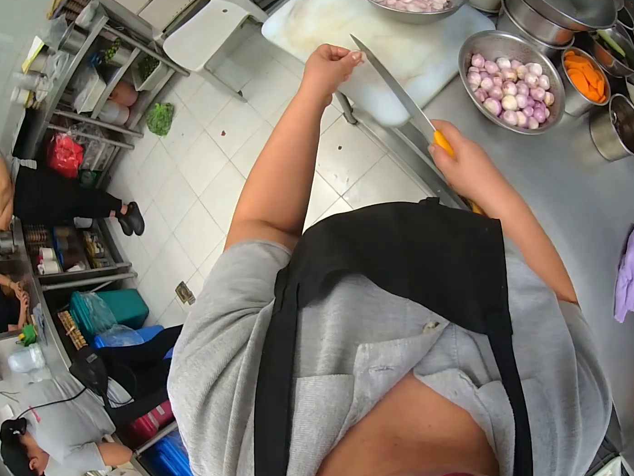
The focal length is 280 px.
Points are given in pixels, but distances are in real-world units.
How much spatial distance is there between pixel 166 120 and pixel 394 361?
191.5 cm

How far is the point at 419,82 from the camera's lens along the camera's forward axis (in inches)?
16.39

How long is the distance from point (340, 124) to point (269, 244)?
44.50 inches

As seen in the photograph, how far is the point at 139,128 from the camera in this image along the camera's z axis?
1747 mm

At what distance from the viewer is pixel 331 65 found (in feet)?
1.190

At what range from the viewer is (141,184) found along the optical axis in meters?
1.691

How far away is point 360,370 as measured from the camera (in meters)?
0.144

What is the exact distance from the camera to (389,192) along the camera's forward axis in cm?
125.6

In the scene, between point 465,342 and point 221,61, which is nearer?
point 465,342

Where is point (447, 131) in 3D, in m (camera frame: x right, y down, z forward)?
(0.171, -0.138, 0.323)

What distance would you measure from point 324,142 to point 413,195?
48.7cm

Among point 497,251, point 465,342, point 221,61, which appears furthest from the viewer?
point 221,61

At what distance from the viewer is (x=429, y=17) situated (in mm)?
373

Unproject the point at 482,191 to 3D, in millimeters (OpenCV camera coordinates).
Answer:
(194, -54, 289)

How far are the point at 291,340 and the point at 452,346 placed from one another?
0.366 ft

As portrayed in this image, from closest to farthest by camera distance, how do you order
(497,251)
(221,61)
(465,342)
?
(465,342) → (497,251) → (221,61)

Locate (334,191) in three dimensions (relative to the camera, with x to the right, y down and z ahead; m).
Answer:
(0.082, -0.218, 1.311)

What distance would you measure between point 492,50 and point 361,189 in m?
0.958

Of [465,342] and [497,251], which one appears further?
[497,251]

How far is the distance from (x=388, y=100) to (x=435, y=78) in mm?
103

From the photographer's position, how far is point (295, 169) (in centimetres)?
35.2

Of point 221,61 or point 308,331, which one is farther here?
point 221,61

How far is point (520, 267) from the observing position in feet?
0.669
